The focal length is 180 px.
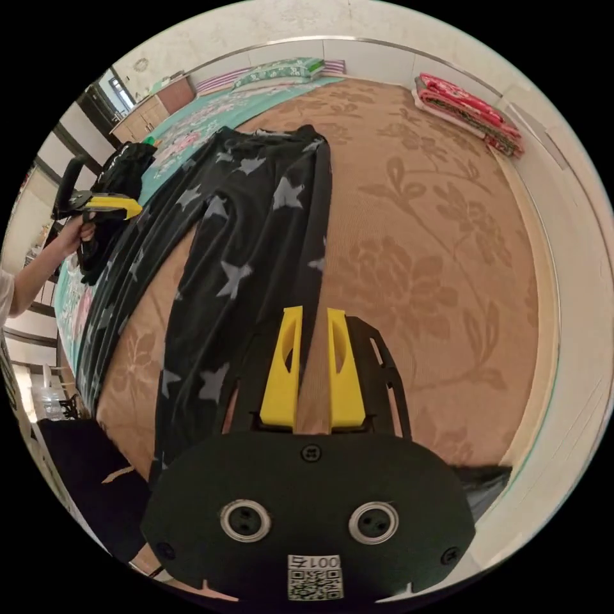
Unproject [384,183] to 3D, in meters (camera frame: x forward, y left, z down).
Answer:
(0.231, -0.124, -0.209)

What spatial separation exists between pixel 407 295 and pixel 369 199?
0.16 meters

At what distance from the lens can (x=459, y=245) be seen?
0.21m

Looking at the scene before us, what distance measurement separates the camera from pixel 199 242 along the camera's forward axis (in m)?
0.26

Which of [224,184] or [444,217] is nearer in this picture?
[444,217]

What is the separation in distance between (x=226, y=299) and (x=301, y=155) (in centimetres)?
31.8

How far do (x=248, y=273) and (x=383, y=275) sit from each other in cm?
18.4

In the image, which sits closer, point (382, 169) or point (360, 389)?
point (360, 389)

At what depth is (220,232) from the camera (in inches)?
10.31

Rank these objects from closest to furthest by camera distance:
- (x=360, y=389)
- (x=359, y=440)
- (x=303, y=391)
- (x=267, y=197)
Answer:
1. (x=359, y=440)
2. (x=360, y=389)
3. (x=303, y=391)
4. (x=267, y=197)

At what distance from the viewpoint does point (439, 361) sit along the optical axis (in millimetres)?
201

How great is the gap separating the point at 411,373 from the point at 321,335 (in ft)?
0.42

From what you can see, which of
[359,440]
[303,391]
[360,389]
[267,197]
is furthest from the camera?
[267,197]

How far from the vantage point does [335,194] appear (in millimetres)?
249

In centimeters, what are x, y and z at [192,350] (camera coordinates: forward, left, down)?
(23.1, 17.0, 5.6)

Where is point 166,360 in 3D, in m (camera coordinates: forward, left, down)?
(0.227, 0.223, 0.076)

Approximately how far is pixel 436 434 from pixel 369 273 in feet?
0.84

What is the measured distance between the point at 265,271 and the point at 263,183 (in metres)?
0.18

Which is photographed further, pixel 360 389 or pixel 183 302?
pixel 183 302

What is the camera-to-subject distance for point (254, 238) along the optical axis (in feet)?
0.84

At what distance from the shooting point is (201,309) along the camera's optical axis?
24.2 cm

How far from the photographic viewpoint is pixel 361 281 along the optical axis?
8.91 inches

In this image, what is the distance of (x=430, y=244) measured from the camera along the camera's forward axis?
21.4cm
